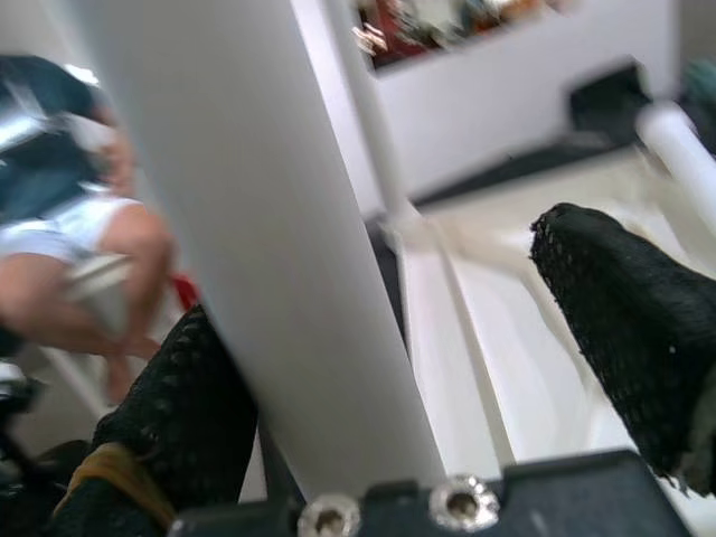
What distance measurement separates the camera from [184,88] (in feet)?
0.210

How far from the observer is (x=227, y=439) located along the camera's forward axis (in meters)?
0.073

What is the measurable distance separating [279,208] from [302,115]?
0.014 metres

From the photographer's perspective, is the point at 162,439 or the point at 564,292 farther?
the point at 564,292

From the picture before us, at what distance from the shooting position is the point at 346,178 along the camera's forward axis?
0.236 ft

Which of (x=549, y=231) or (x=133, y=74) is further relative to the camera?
(x=549, y=231)

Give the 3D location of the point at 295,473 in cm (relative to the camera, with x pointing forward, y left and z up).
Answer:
(8.1, 1.1, -3.8)

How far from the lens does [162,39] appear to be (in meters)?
0.062

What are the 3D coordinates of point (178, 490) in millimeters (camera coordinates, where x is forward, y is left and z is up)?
(64, 25, -33)

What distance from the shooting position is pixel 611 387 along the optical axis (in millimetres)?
76

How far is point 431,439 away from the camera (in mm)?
95

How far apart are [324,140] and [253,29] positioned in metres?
0.018

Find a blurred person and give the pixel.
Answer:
(66, 224)

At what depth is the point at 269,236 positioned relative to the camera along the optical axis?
6.5cm

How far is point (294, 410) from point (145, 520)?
0.025m

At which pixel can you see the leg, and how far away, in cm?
(256,247), 6.5 cm

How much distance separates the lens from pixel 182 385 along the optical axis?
0.217ft
